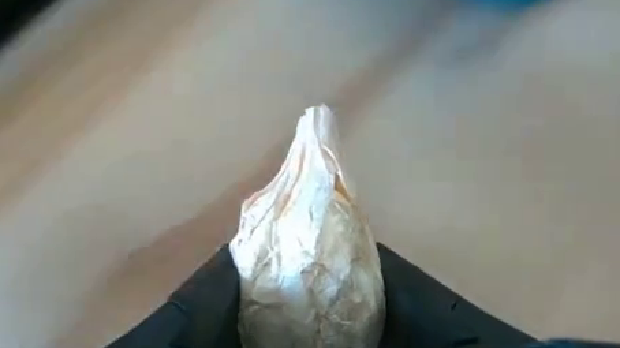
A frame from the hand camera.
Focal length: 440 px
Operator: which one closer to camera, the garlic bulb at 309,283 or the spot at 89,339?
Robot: garlic bulb at 309,283
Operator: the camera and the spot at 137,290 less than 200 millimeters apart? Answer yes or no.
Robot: Yes
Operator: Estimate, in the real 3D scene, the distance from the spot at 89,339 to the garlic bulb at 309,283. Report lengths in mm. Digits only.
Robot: 70
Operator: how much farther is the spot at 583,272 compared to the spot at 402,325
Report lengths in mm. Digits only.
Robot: 55
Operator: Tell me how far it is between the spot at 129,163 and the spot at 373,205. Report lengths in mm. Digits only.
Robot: 71
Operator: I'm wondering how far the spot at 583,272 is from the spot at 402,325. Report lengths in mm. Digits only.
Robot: 82
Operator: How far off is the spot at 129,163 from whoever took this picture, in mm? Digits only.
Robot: 123
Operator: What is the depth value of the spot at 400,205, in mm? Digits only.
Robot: 128
